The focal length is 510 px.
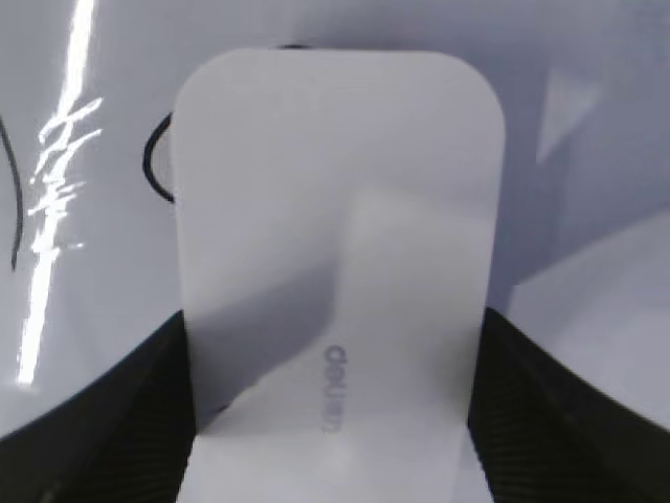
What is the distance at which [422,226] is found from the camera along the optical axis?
0.325 feet

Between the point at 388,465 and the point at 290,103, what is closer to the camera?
the point at 290,103

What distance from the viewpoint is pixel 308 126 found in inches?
3.67

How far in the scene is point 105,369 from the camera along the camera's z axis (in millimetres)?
185

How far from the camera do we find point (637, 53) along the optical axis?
4.52 inches

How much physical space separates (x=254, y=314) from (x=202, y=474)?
0.041 meters

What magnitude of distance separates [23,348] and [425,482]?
0.497ft

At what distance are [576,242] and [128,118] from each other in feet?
0.410

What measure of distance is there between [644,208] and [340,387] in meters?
0.086

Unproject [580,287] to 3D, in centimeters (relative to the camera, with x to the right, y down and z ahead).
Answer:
(6.5, 1.5, 13.9)

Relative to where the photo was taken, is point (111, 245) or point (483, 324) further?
point (111, 245)

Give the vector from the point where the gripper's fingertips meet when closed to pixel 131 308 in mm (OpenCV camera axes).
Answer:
(-67, 0, 49)

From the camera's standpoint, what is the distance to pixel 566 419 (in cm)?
7.4

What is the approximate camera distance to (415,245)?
10.0 cm

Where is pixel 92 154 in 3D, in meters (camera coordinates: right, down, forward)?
(-0.071, -0.022, 0.150)

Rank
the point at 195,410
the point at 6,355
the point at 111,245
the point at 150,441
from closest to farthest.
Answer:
the point at 150,441 → the point at 195,410 → the point at 111,245 → the point at 6,355

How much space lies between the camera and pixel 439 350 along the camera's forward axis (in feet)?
0.350

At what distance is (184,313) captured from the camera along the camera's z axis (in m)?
0.103

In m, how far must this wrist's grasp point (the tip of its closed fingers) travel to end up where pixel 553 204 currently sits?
0.066

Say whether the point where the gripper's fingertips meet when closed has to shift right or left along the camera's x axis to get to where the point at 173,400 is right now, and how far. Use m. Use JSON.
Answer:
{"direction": "left", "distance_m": 0.030}

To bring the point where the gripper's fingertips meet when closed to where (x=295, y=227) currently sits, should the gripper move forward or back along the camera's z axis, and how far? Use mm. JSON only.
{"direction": "back", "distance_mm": 23}

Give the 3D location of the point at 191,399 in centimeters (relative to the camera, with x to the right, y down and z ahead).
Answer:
(-3.0, 3.5, 10.7)

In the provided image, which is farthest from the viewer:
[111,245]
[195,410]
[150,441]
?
[111,245]

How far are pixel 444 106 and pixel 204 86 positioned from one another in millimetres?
43

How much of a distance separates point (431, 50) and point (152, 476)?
0.106m

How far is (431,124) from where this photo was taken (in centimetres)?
9.4
